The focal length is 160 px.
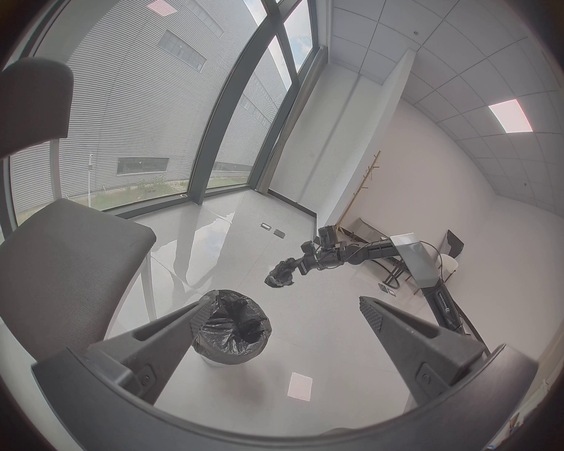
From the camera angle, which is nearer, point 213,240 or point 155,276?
point 155,276

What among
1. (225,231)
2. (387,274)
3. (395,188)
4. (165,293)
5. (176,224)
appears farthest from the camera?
(395,188)

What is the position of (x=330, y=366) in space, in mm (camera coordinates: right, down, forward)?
(252, 729, 637)

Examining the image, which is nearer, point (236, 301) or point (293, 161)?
point (236, 301)

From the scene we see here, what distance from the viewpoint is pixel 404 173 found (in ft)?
8.044

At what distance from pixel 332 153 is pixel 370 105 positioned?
1.158m

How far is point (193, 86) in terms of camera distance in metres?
0.831

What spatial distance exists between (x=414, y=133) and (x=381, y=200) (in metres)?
1.479

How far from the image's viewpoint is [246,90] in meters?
1.352

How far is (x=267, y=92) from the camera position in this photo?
1.726 m

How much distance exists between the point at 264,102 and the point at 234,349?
8.176ft

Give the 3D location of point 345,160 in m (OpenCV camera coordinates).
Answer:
(1.154, -1.172, 2.642)

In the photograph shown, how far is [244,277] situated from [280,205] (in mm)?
1918

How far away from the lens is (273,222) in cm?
194.6

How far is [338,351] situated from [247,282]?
2.227 feet

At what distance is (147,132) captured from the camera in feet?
2.435

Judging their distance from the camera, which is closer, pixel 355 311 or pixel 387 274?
pixel 355 311

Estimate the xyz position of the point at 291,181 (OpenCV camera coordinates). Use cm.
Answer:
(17.7, -83.6, 299.1)

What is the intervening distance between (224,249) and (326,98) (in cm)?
305.0

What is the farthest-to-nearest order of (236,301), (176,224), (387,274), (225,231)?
(387,274)
(225,231)
(176,224)
(236,301)

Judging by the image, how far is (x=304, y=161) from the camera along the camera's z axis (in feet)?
9.246

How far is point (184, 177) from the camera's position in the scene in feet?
4.335

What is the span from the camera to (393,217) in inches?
108.13
